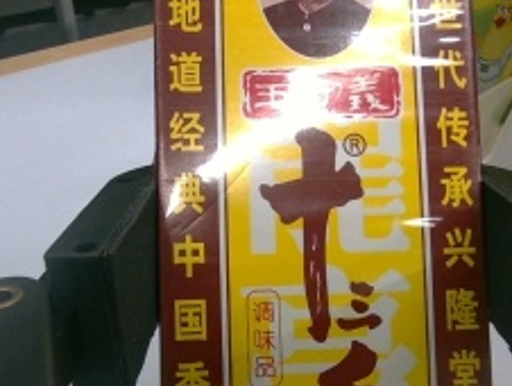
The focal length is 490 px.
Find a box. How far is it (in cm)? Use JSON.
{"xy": [322, 328], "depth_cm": 8.0}
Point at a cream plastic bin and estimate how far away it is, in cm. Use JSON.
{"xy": [506, 148], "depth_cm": 27.3}
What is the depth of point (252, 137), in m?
0.081
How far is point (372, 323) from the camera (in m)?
0.080
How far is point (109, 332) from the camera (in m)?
0.065
